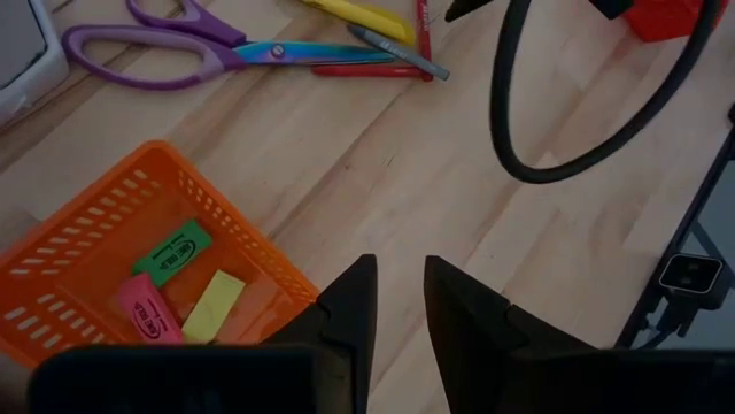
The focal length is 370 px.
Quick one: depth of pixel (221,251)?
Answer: Around 24.7cm.
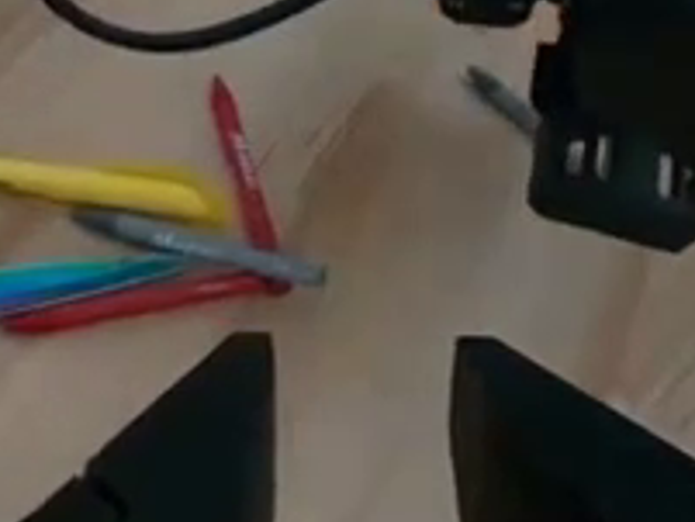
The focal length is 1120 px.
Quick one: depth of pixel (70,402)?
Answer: Around 34.5cm.
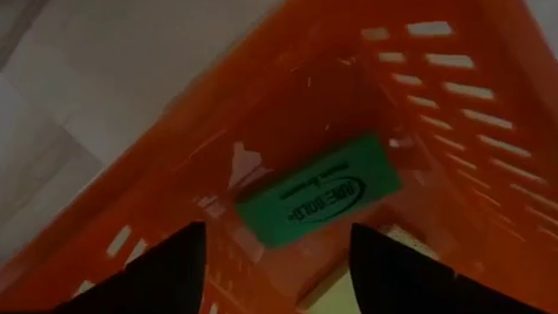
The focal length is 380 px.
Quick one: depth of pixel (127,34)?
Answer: Around 10.6cm.
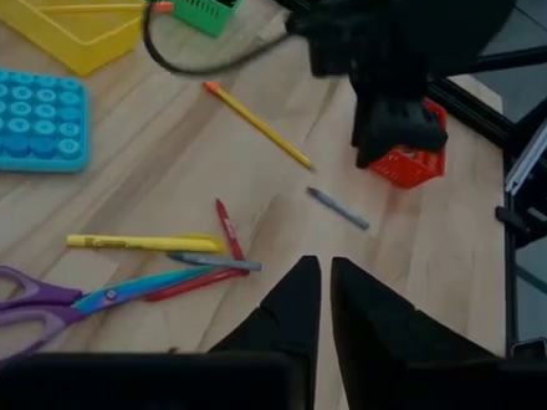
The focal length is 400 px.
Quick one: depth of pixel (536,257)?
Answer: Around 201.8cm.
